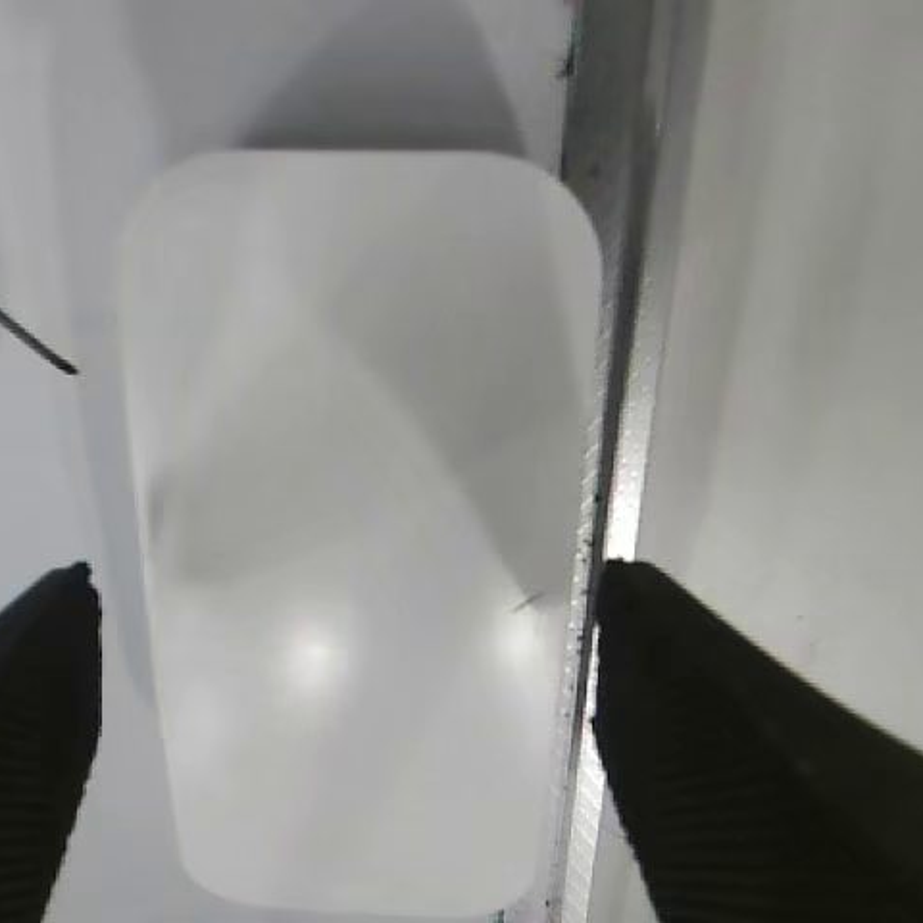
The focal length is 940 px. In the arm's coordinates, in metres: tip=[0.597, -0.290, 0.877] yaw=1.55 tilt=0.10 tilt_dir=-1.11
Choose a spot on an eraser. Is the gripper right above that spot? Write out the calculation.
Eraser: at (360, 522)
Where the gripper would land: (352, 533)
Offset right in the picture ≈ 0.001 m
Offset up in the picture ≈ 0.002 m
Picture right, in the arm's axes = (cos(yaw), sin(yaw)) = (cos(1.55), sin(1.55)) = (0.021, 1.000)
Picture up, in the arm's axes = (-sin(yaw), cos(yaw)) = (-1.000, 0.021)
Move = offset right * picture right + offset up * picture up = 0.001 * (0.021, 1.000) + 0.002 * (-1.000, 0.021) = (-0.002, 0.001) m
Target = tip + move = (0.597, -0.290) + (-0.002, 0.001) = (0.595, -0.289) m
Length of the move = sqrt((-0.002)^2 + 0.001^2) = 0.002 m
Lined up (within 0.02 m)? 0.002 < 0.02, so yes
